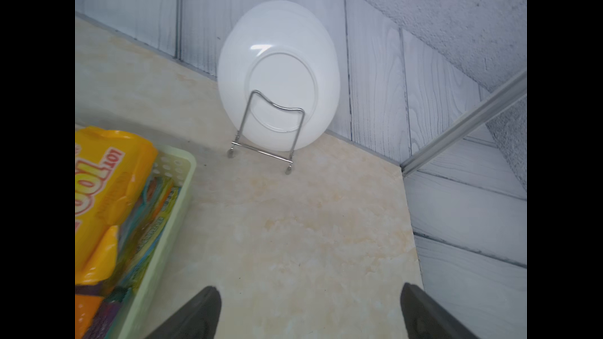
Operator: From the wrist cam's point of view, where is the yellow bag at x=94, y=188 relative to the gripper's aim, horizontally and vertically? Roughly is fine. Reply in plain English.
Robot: To line the gripper up with the yellow bag at x=94, y=188, it should move 0.19 m left and 0.01 m up.
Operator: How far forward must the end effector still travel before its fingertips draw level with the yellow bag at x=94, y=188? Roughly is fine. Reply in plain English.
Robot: For the fingertips to be even with the yellow bag at x=94, y=188, the arm must advance 0.08 m.
